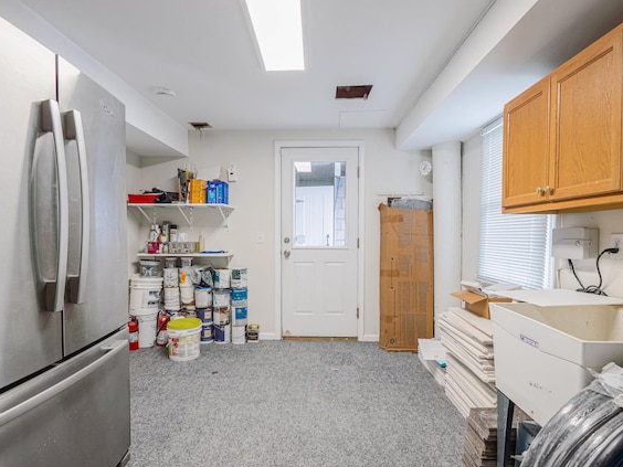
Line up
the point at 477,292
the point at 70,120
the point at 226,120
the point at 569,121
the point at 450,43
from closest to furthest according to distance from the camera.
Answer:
the point at 70,120 < the point at 569,121 < the point at 450,43 < the point at 477,292 < the point at 226,120

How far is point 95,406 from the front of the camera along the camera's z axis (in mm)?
1287

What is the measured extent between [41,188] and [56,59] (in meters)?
0.50

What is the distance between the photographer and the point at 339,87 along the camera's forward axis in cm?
239

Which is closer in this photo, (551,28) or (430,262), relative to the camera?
(551,28)

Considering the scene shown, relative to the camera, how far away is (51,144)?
103cm

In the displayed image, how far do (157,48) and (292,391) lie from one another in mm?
2581

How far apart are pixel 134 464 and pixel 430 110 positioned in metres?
2.99

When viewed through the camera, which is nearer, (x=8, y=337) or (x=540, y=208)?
(x=8, y=337)

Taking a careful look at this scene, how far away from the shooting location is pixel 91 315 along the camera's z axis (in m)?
1.26

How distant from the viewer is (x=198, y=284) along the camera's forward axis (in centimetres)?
331

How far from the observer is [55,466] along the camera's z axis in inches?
42.0

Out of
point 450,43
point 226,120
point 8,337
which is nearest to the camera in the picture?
point 8,337

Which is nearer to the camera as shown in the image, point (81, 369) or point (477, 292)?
point (81, 369)

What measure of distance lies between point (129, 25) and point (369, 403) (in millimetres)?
2855

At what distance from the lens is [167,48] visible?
72.3 inches

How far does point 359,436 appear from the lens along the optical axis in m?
1.84

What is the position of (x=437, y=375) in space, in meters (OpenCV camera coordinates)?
(1.04, 1.17, 2.49)

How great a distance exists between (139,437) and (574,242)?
272cm

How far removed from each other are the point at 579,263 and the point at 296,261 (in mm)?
2412

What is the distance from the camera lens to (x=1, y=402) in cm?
88

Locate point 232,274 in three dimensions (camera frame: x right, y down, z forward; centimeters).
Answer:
(-88, 45, 327)

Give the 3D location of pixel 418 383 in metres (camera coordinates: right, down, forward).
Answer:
(0.87, 1.23, 2.48)
